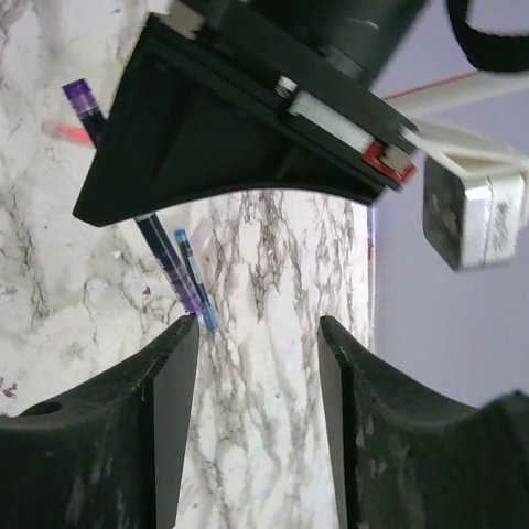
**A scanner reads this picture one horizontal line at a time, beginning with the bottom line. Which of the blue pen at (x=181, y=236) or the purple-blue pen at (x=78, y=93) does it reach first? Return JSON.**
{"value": "the blue pen"}

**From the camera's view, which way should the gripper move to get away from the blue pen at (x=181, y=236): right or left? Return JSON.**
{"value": "right"}

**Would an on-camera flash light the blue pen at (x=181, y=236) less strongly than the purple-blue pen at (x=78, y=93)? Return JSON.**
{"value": "yes"}

